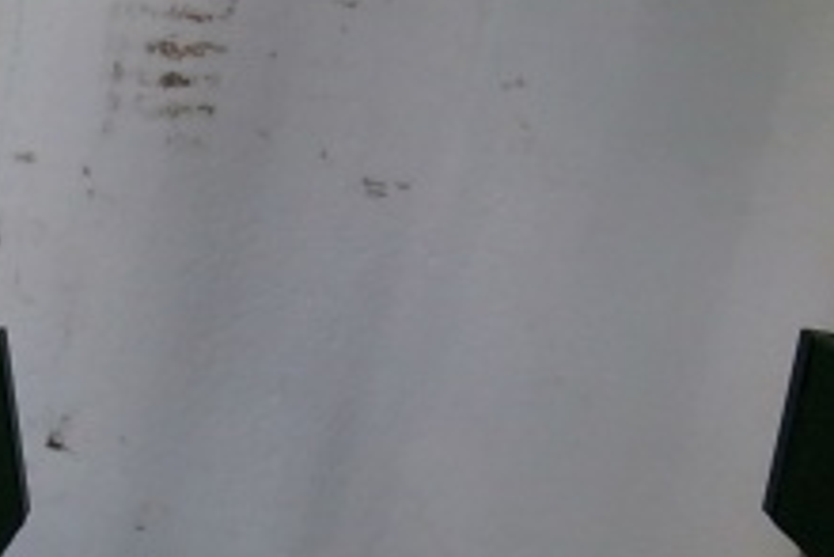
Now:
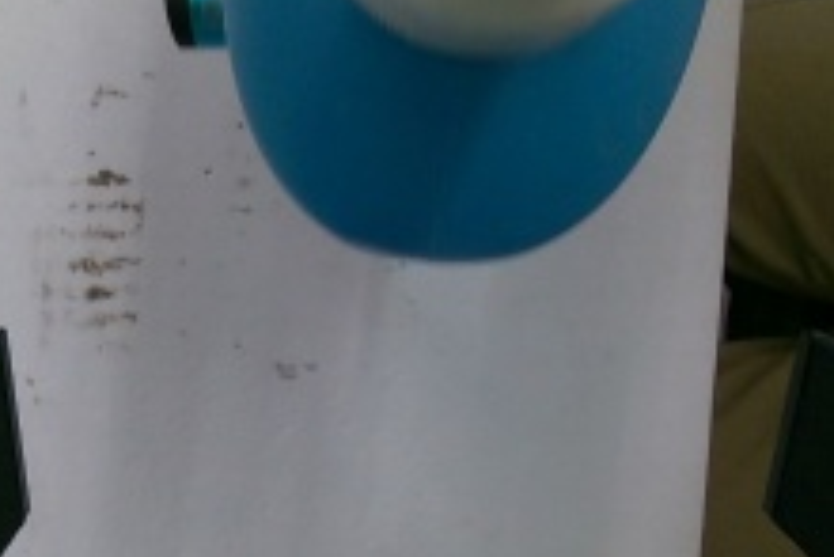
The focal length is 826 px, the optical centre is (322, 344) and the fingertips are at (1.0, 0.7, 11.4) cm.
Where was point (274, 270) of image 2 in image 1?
[375, 75]
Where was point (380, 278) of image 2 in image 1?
[494, 96]
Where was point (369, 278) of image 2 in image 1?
[481, 95]
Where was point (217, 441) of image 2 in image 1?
[287, 258]
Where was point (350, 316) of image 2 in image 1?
[454, 134]
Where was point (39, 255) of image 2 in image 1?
[115, 32]
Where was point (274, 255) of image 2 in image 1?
[377, 58]
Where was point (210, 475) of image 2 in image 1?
[274, 296]
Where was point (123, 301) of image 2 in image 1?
[201, 91]
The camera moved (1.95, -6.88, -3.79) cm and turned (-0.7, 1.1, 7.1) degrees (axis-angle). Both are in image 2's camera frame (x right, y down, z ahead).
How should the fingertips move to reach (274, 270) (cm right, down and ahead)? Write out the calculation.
Match in image 1: (375, 75)
Lens distortion: small
Without the rotation = (375, 75) rotated by (0.7, -1.1, -7.1) degrees = (325, 60)
Disparity in y = 60 - 270 = -210 px
Pixels from centre = 60 - 344 = -284 px
Depth = (focal length * move down - pixels from centre * move ahead) / disparity = (826 * (-6.88) - (-284) * (-3.79)) / (-210) = (-5682.88 - 1076.36) / (-210) = -6759.24 / (-210) = 32.2 cm
Right of the camera = (x - centre x) * depth / focal length = (274 - 322) * 32.2 / 826 = -1.9 cm
Down from the camera = (y - centre y) * depth / focal length = (270 - 344) * 32.2 / 826 = -2.9 cm
Offset = (right, down, depth) - fingertips = (-1.9, -2.9, 32.2) - (1.0, 0.7, 11.4) = (-2.9, -3.6, 20.8) cm
Is that point where the fingertips would close? no
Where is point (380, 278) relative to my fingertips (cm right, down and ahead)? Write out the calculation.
Match in image 1: (494, 96)
Lens distortion: small
Without the rotation = (494, 96) rotated by (0.7, -1.1, -7.1) degrees = (446, 67)
Disparity in y = 67 - 278 = -211 px
Pixels from centre = 67 - 344 = -277 px
Depth = (focal length * move down - pixels from centre * move ahead) / disparity = (826 * (-6.88) - (-277) * (-3.79)) / (-211) = (-5682.88 - 1049.83) / (-211) = -6732.71 / (-211) = 31.9 cm
Right of the camera = (x - centre x) * depth / focal length = (380 - 322) * 31.9 / 826 = 2.2 cm
Down from the camera = (y - centre y) * depth / focal length = (278 - 344) * 31.9 / 826 = -2.5 cm
Offset = (right, down, depth) - fingertips = (2.2, -2.5, 31.9) - (1.0, 0.7, 11.4) = (1.2, -3.2, 20.5) cm
Is that point where the fingertips would close? no
